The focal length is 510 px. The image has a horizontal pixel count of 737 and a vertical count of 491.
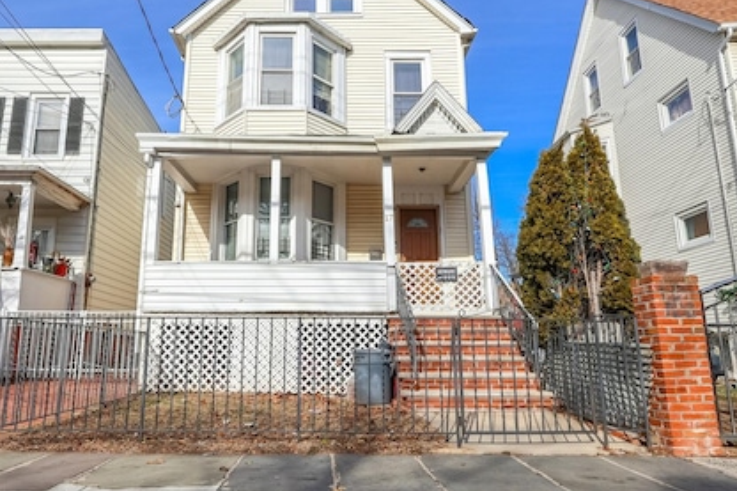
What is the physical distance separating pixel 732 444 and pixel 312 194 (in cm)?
864

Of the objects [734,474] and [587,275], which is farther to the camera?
[587,275]

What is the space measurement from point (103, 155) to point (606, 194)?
12907mm

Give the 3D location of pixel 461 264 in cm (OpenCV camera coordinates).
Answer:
(181, 38, 1044)

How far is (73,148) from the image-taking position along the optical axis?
13764mm

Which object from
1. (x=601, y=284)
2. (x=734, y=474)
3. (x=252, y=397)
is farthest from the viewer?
(x=601, y=284)

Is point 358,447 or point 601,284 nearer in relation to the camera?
point 358,447

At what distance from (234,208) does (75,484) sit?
8.32 meters

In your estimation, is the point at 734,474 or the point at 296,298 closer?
the point at 734,474

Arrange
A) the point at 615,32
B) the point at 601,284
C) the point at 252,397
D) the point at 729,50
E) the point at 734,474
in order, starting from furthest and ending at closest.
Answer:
the point at 615,32 > the point at 729,50 > the point at 601,284 > the point at 252,397 > the point at 734,474

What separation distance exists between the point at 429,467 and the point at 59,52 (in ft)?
50.5

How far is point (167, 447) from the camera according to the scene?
17.5ft

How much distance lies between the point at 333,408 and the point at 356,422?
4.93 feet

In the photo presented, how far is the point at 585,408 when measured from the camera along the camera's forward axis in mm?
7066

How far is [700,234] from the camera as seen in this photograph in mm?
13829

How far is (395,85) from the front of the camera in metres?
13.7

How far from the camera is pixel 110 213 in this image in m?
14.6

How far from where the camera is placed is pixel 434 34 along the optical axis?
46.4 feet

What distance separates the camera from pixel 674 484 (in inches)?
173

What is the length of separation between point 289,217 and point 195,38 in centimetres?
631

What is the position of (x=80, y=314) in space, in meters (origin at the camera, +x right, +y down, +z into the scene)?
(-4.60, 1.10, 7.82)

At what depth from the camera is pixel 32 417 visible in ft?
19.4

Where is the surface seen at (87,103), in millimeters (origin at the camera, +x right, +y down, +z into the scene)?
(-7981, -4022, 13922)
